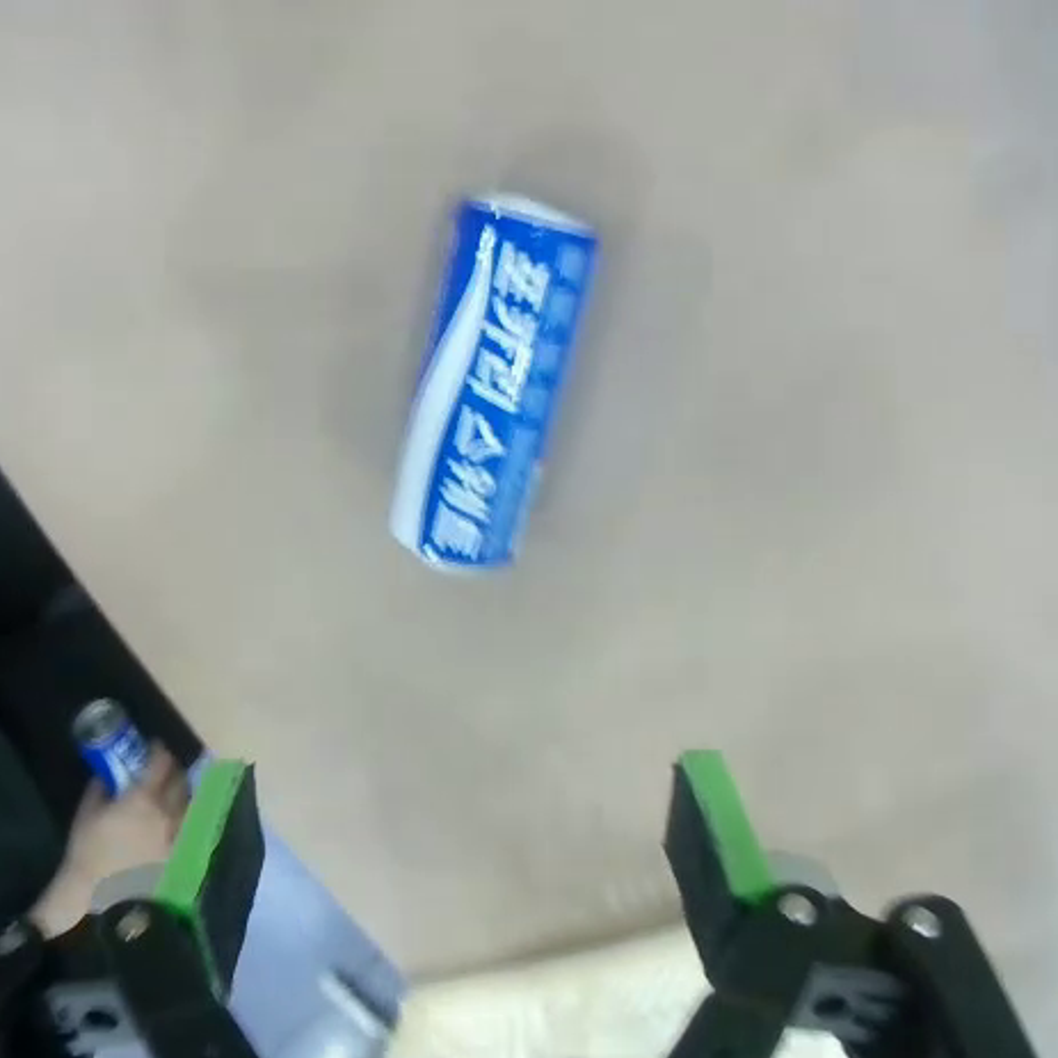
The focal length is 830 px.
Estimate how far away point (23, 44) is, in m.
0.319
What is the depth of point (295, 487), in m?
0.372
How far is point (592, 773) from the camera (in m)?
0.387
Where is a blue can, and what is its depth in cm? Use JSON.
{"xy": [519, 273], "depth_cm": 25.7}
